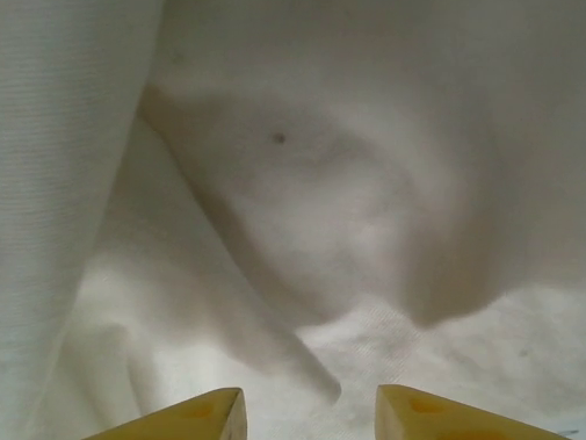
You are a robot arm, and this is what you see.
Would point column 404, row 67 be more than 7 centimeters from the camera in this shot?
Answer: Yes
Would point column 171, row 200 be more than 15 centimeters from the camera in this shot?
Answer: No
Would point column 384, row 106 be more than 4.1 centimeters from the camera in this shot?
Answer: Yes
